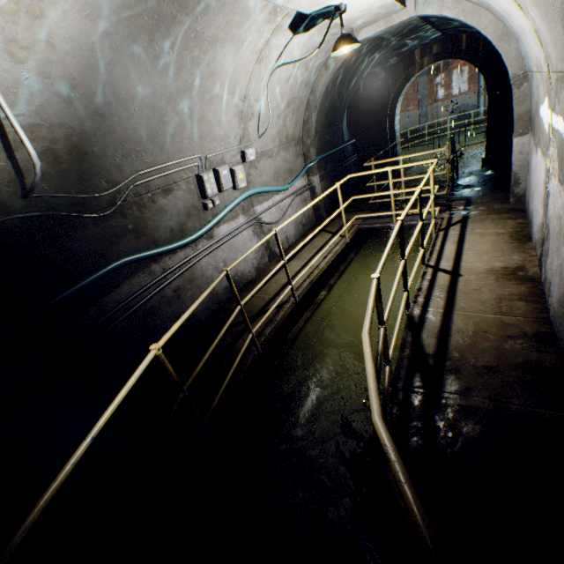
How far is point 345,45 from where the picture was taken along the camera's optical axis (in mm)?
3932

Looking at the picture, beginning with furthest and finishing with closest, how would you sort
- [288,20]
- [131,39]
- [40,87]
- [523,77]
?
[523,77]
[288,20]
[131,39]
[40,87]

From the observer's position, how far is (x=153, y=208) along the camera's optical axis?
3.99 m

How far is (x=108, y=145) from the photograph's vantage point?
318 centimetres

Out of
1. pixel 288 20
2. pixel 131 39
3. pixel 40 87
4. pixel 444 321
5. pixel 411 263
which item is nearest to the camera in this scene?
pixel 40 87

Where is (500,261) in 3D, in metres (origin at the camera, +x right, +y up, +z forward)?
(3.19, 0.30, 4.12)

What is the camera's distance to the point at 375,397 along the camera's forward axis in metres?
1.34

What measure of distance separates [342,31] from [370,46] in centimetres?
405

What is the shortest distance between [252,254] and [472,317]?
4.03 meters

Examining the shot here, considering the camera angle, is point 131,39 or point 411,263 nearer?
point 131,39

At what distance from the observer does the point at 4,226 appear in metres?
2.43

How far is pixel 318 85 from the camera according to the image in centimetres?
630

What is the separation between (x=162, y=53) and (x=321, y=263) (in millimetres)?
3986

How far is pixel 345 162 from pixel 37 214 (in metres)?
8.94

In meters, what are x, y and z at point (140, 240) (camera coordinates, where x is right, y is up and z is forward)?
(-1.94, 0.57, 3.87)

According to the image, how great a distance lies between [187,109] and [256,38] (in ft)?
4.48

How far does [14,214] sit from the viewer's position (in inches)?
97.8

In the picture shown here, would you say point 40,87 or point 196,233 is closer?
point 40,87

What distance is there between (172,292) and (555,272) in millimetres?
4706

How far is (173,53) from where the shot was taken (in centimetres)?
313

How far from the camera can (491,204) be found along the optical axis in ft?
19.6

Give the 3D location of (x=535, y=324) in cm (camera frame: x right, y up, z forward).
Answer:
(267, -45, 297)
